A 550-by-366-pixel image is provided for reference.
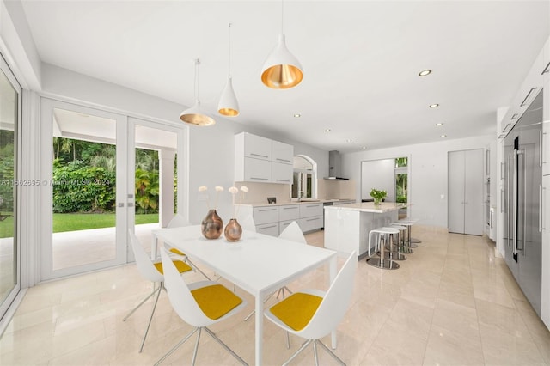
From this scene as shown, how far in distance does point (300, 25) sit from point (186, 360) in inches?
104

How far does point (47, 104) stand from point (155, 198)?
166cm

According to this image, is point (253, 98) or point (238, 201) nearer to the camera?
point (253, 98)

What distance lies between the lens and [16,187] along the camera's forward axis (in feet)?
7.50

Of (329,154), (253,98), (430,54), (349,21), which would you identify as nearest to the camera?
(349,21)

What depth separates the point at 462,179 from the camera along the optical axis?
5.75 m

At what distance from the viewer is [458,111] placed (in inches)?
148

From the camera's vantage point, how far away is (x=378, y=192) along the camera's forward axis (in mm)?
4020

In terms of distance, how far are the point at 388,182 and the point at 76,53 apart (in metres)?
8.21

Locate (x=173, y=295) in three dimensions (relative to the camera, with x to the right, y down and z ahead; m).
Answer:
(-0.53, 0.59, 1.15)

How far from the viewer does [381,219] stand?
4223 millimetres

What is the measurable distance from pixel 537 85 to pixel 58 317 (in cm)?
462

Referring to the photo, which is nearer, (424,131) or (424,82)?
(424,82)

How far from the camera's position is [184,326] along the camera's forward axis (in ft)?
5.90

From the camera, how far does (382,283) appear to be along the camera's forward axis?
261 cm

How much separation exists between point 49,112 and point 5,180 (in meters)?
1.01

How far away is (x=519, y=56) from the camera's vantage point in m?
2.21

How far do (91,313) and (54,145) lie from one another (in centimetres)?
200

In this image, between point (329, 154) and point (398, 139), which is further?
point (329, 154)

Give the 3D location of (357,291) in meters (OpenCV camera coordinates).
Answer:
(0.91, 1.20, 2.41)

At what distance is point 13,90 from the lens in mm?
2156

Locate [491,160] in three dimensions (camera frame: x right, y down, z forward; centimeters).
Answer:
(494, -52, 498)

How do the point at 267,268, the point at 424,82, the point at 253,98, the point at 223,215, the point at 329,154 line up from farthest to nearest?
the point at 329,154, the point at 223,215, the point at 253,98, the point at 424,82, the point at 267,268
